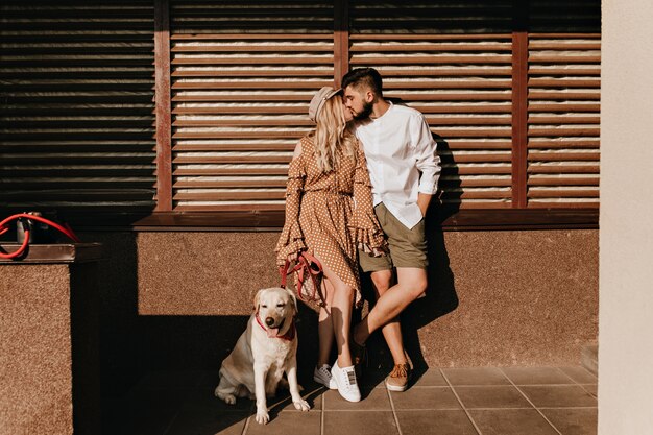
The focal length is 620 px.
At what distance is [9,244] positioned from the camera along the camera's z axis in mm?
3107

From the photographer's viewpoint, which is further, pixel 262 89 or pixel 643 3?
pixel 262 89

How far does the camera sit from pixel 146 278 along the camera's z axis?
510 cm

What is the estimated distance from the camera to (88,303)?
3.40m

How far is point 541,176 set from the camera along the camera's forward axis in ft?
17.1

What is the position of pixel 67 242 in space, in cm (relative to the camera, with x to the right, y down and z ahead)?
(-144, 14, 345)

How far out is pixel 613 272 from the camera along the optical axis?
3.10m

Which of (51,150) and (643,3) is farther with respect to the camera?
(51,150)

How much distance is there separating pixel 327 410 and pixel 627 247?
2284mm

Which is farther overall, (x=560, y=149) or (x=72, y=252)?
(x=560, y=149)

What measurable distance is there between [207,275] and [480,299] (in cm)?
227

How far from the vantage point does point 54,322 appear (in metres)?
3.14

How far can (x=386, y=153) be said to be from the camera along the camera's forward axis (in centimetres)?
477

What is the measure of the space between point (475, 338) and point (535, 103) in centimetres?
202

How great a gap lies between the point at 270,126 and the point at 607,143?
2809 mm

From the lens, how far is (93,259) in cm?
339

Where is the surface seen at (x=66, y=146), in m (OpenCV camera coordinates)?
(-2.15, -0.59, 5.14)

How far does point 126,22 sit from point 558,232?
3948 mm

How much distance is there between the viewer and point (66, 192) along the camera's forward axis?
516 cm

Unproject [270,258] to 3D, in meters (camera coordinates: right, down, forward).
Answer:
(-0.46, 0.33, 5.09)

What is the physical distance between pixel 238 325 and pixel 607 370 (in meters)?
2.91
